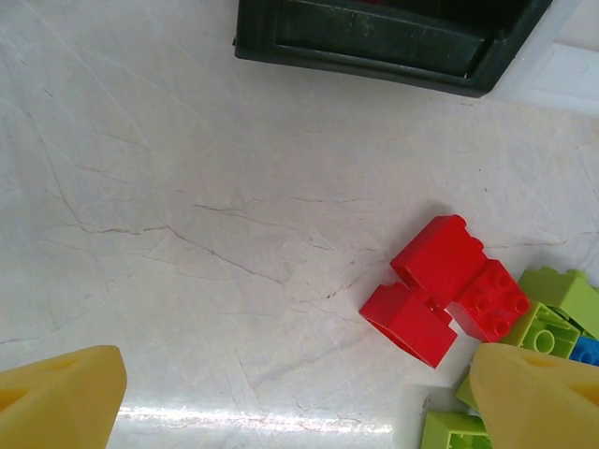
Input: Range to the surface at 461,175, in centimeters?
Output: 20.3 cm
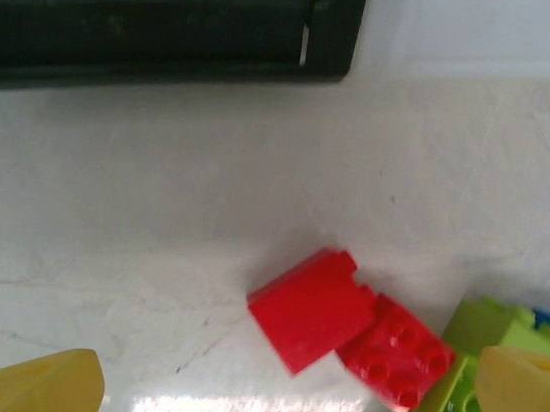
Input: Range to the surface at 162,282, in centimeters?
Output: 15.1 cm
